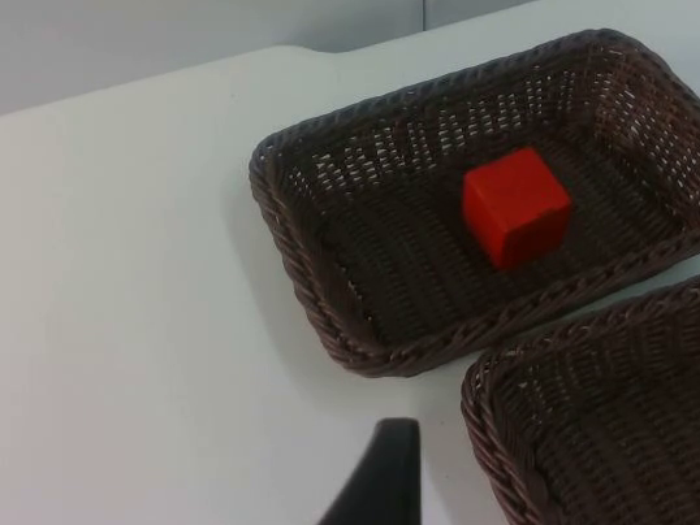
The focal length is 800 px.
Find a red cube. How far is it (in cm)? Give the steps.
Pixel: (515, 203)
Endpoints: (493, 162), (540, 255)
Size in the image = sqrt((540 - 493)**2 + (255 - 162)**2) = 104 px
Actual size ~ 6.8 cm
Depth = focal length * actual size / size in the image = 800 * 6.8 / 104 = 52.3 cm
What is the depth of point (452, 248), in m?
0.528
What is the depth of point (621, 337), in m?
0.448
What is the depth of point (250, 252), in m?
0.547
